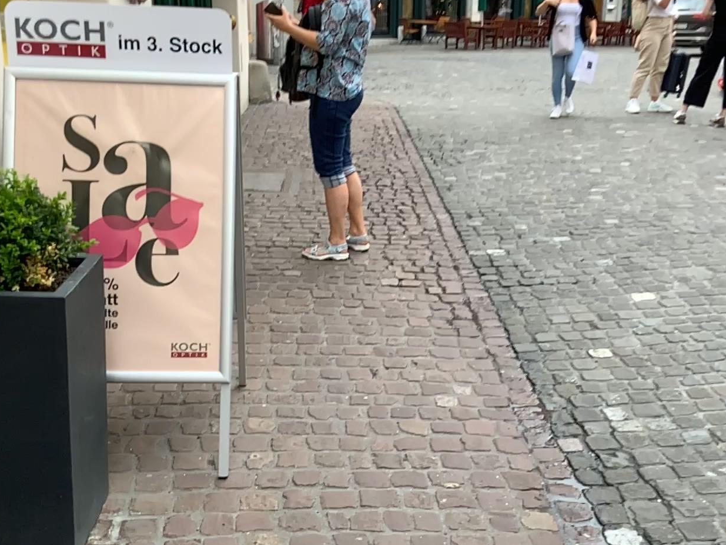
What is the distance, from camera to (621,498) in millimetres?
2721

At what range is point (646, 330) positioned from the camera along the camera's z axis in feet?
13.0

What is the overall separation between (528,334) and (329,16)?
1841 mm

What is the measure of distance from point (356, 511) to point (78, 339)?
90cm

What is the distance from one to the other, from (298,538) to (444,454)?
0.66m

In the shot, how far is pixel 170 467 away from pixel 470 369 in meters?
1.29

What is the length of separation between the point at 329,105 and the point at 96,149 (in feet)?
7.01

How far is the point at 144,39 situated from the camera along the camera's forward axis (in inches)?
106

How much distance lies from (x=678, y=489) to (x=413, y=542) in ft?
2.74

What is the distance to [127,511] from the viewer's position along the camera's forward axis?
256 cm

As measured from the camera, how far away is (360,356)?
12.1 feet

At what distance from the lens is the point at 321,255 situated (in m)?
4.95

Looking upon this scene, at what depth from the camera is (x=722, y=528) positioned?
2544 millimetres

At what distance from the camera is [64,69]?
270cm

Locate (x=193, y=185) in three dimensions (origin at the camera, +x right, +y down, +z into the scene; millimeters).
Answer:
(-493, -255, 2728)

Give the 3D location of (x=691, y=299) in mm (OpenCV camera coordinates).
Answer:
(1510, 124, 4297)

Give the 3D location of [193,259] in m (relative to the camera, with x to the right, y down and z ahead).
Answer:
(-0.49, -0.04, 2.72)

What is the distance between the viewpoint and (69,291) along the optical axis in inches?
86.7
